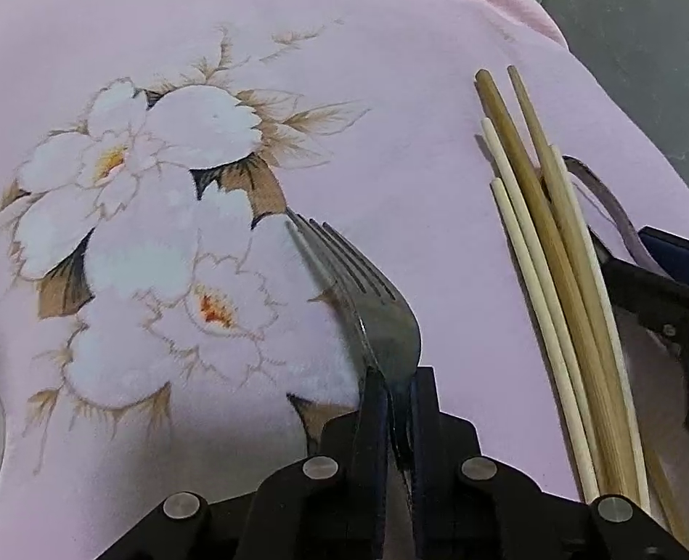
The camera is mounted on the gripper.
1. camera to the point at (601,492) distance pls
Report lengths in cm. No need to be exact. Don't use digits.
eleven centimetres
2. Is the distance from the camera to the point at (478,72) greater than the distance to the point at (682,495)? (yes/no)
yes
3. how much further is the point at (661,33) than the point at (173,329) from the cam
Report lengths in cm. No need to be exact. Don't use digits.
forty-three centimetres
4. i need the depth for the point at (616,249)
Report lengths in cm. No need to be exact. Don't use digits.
sixteen centimetres
